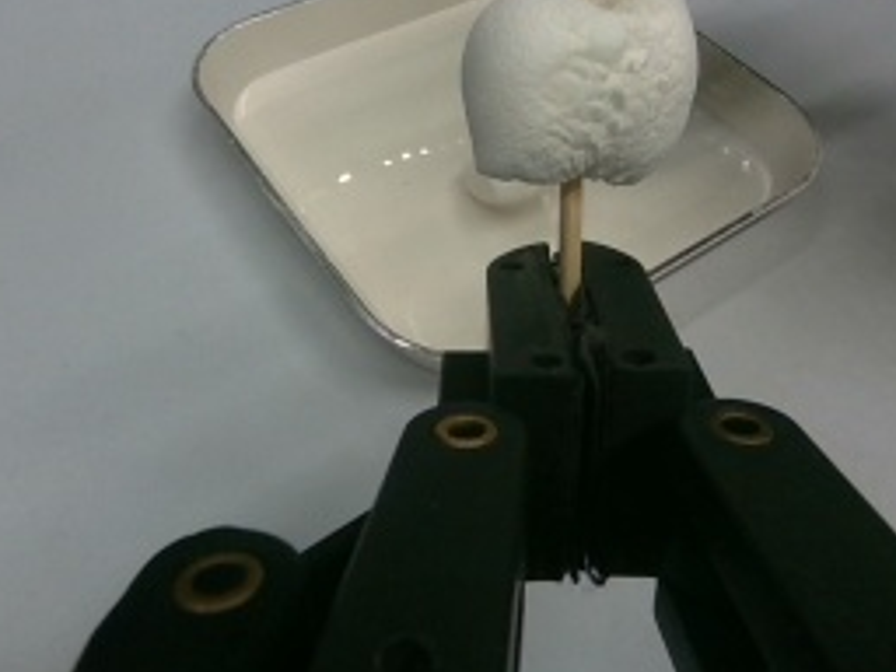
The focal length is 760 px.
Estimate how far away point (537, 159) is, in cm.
10.4
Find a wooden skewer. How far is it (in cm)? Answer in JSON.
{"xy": [575, 253], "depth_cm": 10.1}
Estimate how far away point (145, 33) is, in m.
0.269
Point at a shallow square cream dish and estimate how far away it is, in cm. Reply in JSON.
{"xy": [330, 78], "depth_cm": 25.6}
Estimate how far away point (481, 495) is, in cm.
6.4
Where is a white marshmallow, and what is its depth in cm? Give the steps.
Pixel: (582, 61)
Endpoints: (463, 78), (694, 78)
Span in pixels = 694 - 463 = 231 px
Real span ≈ 3.2 cm
Distance = focal length × real span / span in pixels = 760 × 3.2 / 231 = 10.5 cm
